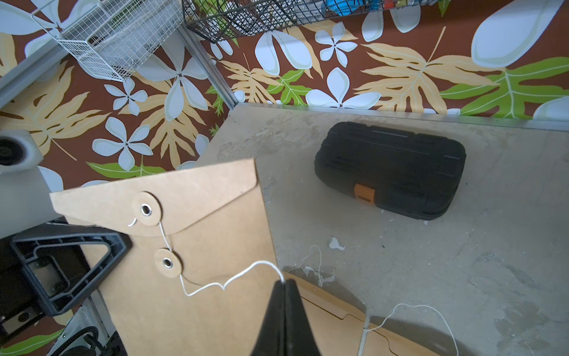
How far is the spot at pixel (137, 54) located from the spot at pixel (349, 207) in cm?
57.0 cm
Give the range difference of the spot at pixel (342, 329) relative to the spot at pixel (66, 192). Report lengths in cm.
18.4 cm
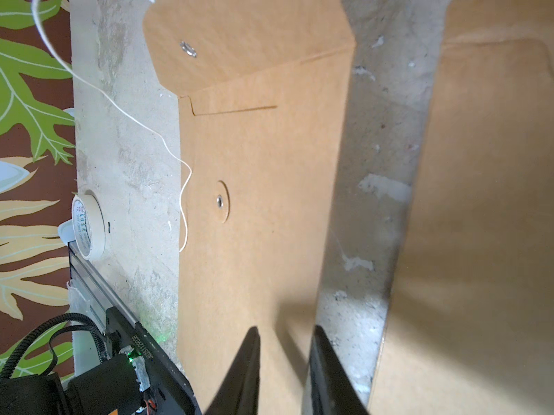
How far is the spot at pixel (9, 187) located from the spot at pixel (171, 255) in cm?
36.5 cm
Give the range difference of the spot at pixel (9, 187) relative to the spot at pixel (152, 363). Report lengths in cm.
11.2 cm
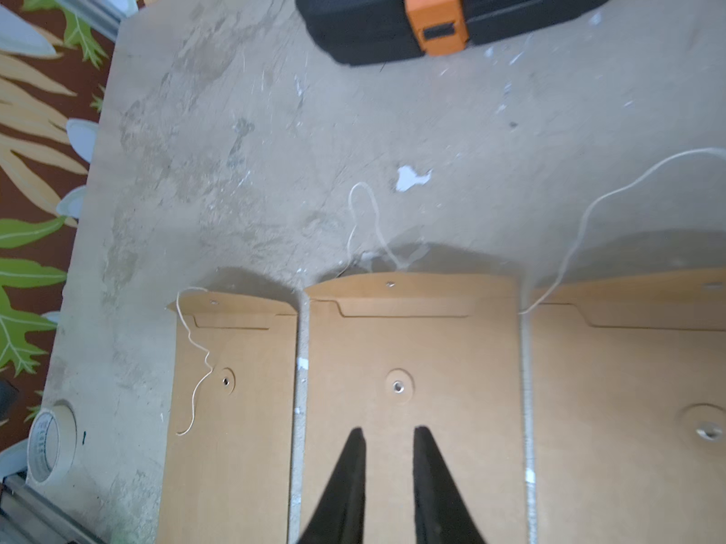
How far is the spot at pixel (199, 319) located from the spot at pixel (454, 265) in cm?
28.3 cm
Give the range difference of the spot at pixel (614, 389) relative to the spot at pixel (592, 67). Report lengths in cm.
-3.3 cm
